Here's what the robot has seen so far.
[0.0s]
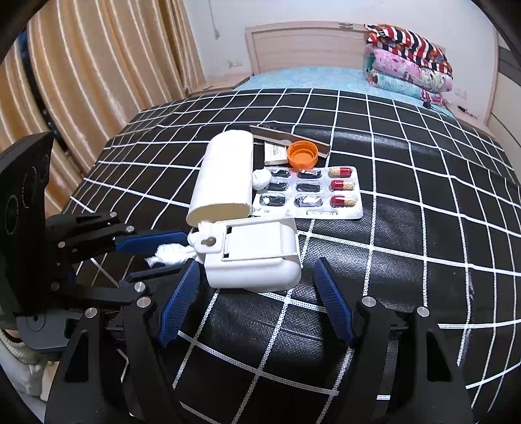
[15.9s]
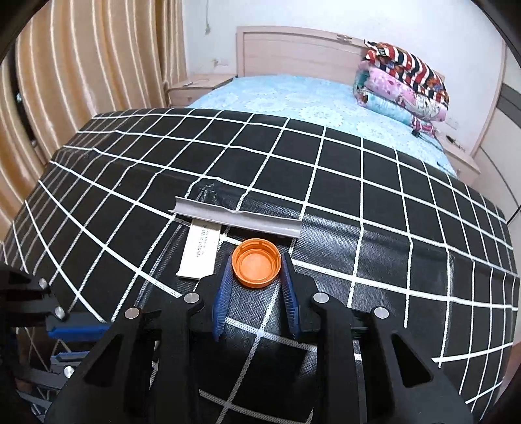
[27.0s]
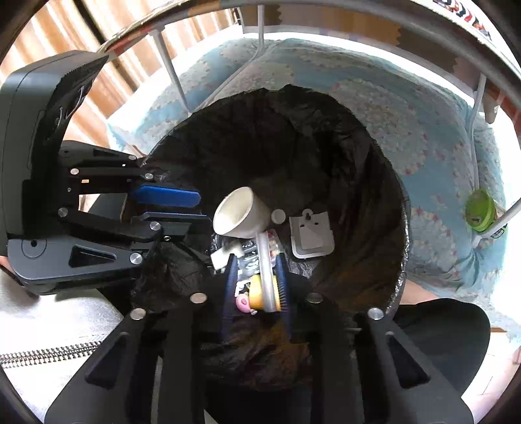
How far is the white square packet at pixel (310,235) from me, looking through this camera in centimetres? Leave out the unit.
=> 26.3
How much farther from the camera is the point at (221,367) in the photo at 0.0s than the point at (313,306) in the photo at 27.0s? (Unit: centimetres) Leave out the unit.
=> 2.7
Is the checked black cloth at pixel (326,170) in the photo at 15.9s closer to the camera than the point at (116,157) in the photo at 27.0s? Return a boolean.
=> false
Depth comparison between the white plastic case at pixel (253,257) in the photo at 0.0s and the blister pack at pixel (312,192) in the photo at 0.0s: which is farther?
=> blister pack
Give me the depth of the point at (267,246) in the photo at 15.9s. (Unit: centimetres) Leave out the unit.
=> 12.6
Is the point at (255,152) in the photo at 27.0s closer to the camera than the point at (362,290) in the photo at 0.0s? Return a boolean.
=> false
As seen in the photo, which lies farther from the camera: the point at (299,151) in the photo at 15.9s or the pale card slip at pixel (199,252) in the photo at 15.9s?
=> point at (299,151) in the photo at 15.9s
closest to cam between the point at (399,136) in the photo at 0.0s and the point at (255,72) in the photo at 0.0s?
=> point at (399,136) in the photo at 0.0s
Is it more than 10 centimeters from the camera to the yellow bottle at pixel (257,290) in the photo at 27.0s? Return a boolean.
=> true
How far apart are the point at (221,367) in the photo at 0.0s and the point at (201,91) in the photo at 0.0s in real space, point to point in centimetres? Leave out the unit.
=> 195.9
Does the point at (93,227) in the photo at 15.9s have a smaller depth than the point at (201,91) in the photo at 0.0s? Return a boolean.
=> true
